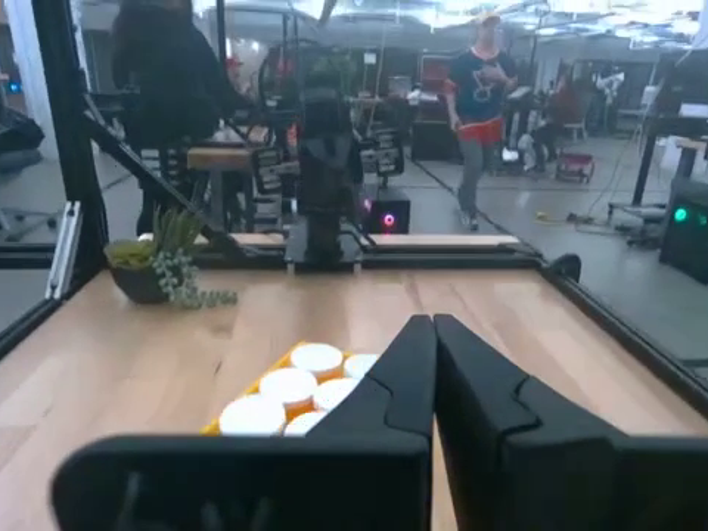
In the real scene, the surface at (614, 369) and the surface at (28, 182) are separated by four hundred thirty-two centimetres, point to point.
Comparing how far the surface at (269, 264) and the surface at (28, 182) are from the camera, the nearer is the surface at (269, 264).
The range offset of the surface at (459, 61) beyond the surface at (674, 226) is seventy-three centimetres.
The real-world distance between the surface at (335, 332) and the surface at (459, 61) is approximately four hundred ten centimetres.
The surface at (674, 226) lies at a distance from the surface at (606, 67) of about one hundred eighty-three centimetres.
